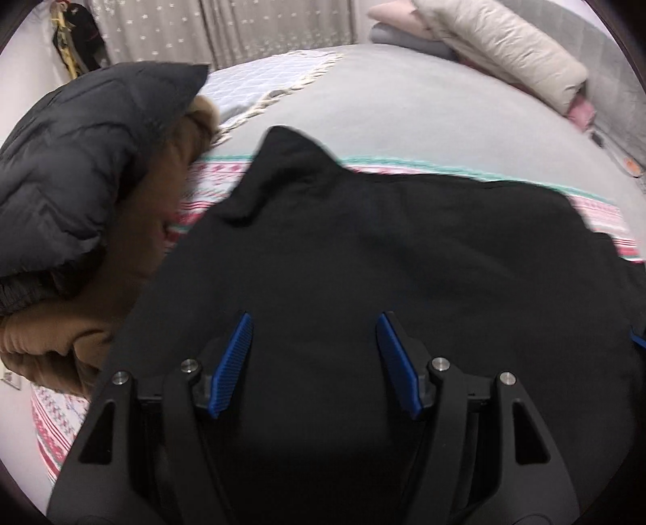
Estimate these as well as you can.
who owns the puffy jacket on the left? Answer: i can't tell who owns it from the photo.
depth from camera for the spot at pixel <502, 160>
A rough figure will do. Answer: about 10 inches
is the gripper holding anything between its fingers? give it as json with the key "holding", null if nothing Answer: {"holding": null}
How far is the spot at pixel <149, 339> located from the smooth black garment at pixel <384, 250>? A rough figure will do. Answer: about 6 inches
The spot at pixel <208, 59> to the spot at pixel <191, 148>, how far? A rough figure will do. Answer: about 70 inches
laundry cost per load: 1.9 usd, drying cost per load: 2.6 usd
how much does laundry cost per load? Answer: laundry costs 1.9 usd per load.
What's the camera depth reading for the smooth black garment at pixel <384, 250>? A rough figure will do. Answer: about 6 inches
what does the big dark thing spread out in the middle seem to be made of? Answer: soft fabric
